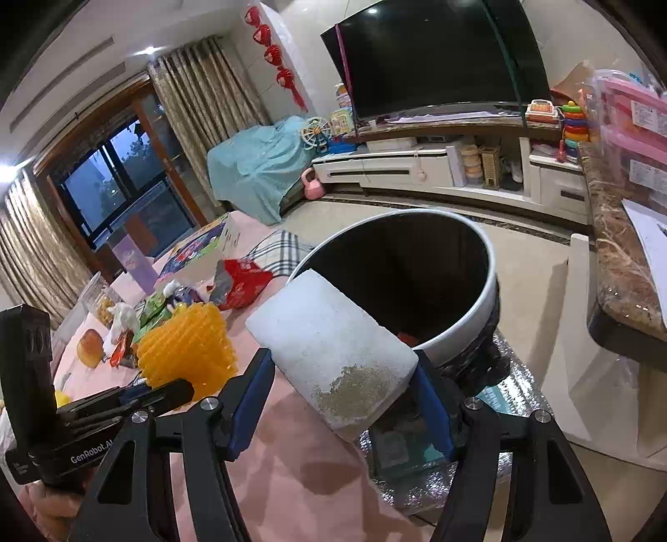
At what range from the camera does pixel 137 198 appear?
9.393 feet

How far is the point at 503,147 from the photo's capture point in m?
0.925

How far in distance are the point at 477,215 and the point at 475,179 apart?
18.2 centimetres

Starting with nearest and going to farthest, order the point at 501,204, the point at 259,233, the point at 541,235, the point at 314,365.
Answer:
the point at 314,365 < the point at 259,233 < the point at 541,235 < the point at 501,204

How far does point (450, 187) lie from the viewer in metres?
1.144

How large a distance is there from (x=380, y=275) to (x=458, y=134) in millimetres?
1051

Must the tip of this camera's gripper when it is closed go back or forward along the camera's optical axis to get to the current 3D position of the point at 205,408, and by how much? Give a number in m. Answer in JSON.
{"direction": "back", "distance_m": 0.059}

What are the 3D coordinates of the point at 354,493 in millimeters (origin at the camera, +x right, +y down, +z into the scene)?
(10, 135, 126)

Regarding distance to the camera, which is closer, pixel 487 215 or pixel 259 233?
pixel 259 233

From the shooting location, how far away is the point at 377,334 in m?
0.109

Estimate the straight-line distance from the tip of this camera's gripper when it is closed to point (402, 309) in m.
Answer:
0.235

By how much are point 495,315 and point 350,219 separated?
1440 mm

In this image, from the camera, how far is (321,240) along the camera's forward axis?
148.1cm

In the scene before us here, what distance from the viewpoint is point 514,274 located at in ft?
2.459

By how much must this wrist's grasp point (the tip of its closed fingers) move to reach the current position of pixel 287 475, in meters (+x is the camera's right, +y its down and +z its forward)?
(-0.037, 0.095, 0.012)

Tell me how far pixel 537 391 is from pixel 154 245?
437.6cm

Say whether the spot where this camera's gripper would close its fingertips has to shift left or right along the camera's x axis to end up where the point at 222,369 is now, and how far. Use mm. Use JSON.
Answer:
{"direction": "left", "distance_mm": 81}

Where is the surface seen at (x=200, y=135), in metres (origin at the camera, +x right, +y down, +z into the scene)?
(-1.452, -1.584, 2.054)

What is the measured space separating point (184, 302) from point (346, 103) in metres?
1.878

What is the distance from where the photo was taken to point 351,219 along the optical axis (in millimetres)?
1535

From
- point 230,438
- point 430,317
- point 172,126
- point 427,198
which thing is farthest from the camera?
point 172,126

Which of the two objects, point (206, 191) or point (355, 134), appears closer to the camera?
point (355, 134)

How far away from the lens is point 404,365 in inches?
3.89

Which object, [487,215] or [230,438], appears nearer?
[230,438]

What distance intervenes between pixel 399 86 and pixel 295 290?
1.498m

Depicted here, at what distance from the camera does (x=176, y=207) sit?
10.954 ft

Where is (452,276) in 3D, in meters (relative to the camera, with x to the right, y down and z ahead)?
(0.133, -0.012, 0.280)
